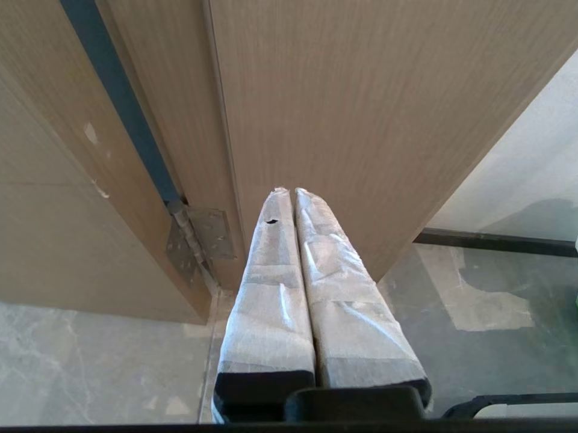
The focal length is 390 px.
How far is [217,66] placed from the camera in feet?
0.747

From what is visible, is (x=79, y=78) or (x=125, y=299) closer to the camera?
(x=79, y=78)

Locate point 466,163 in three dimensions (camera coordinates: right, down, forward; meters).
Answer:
(0.128, -0.039, 0.296)

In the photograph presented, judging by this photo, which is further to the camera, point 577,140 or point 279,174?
point 577,140

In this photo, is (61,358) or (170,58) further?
(61,358)

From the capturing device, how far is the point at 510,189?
0.621 meters

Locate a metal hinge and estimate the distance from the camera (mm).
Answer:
[200,241], 502 mm

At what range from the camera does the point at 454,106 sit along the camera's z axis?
0.245 meters

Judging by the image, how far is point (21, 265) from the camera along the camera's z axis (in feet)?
1.435

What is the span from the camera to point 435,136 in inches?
10.67

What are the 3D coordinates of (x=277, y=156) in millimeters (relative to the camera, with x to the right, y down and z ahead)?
(-10, -46, 303)

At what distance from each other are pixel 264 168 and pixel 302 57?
0.114 metres

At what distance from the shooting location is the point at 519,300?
742 mm

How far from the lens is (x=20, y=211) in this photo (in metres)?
0.300

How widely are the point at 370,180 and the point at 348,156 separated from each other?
0.038 meters

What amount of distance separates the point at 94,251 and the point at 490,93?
0.349 meters

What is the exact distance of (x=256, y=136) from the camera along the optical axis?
0.924ft

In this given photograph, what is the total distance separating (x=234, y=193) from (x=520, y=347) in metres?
0.617
